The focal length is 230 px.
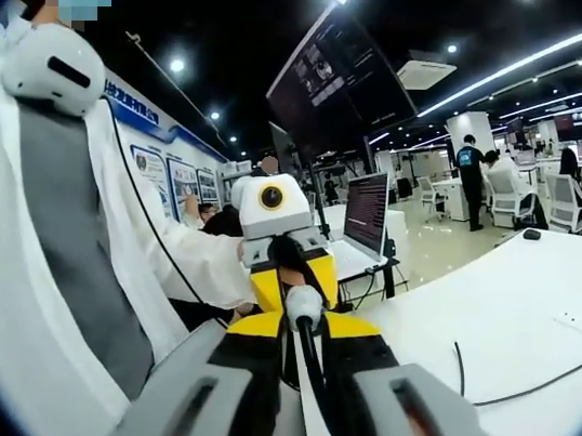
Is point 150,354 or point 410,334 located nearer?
point 150,354

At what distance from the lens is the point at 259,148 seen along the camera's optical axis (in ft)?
16.371

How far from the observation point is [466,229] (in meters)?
2.855

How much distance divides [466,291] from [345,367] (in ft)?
2.238

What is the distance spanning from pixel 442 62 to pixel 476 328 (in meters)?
3.521

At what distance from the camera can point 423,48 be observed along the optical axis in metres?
2.113

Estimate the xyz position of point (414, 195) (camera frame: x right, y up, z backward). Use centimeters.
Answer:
(317.8, 57.7, -522.8)

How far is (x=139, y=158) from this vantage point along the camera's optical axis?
1.863 m

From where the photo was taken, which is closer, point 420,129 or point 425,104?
point 425,104

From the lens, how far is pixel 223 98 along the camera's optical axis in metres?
3.122

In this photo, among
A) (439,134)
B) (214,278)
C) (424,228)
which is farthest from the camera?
(439,134)

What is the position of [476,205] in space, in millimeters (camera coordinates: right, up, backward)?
(2772, 179, -2580)

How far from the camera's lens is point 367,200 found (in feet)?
2.264

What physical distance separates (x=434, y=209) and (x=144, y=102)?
16.919ft

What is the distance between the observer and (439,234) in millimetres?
3110

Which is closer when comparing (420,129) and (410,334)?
(410,334)

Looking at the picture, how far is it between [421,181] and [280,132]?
3.845m

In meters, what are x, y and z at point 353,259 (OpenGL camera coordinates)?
(0.189, -0.127, -0.670)

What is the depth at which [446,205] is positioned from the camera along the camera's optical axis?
3.700 m

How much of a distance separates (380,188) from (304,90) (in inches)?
16.29

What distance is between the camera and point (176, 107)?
274.2cm

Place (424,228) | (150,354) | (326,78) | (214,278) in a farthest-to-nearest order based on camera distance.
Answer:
(424,228), (326,78), (214,278), (150,354)

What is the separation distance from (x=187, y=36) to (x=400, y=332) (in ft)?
9.214
